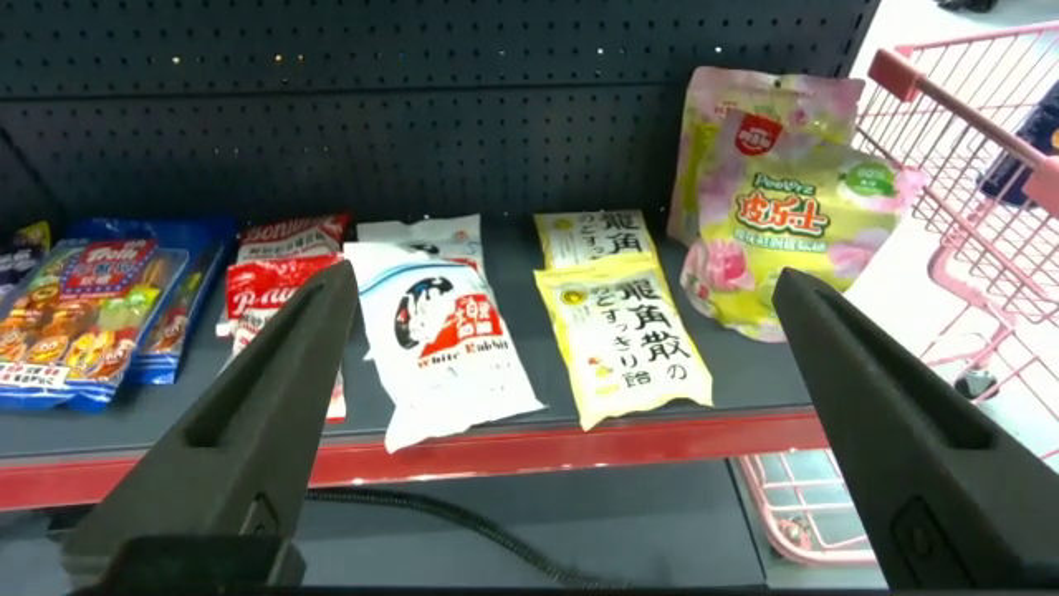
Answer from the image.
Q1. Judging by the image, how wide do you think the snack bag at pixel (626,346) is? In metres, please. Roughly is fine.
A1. around 0.12m

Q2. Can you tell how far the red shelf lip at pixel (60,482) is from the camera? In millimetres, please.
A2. around 459mm

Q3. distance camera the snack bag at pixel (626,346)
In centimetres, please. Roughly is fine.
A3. around 50cm

